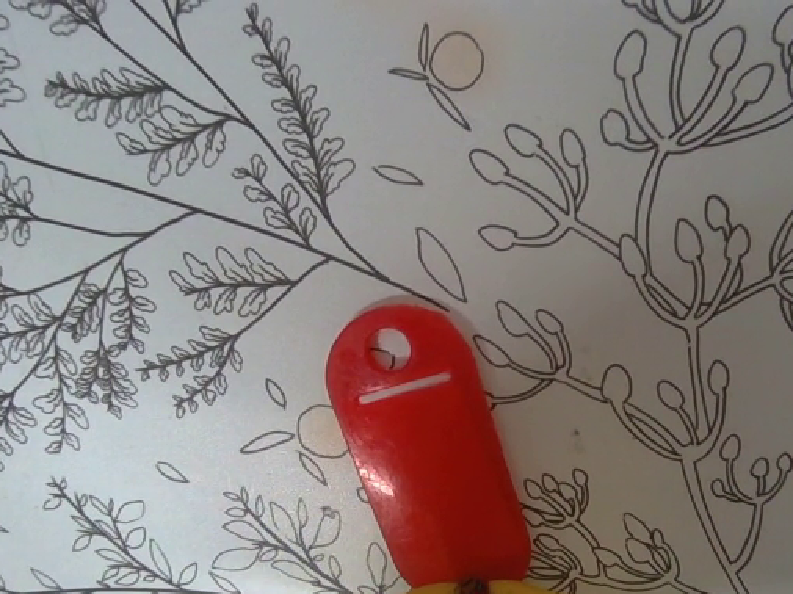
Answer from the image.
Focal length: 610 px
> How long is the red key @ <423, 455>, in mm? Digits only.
44
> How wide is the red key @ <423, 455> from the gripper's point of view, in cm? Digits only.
2.2
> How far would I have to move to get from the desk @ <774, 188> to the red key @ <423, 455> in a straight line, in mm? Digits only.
59
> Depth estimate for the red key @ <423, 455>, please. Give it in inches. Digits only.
3.6
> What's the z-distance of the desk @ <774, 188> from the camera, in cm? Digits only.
7.6
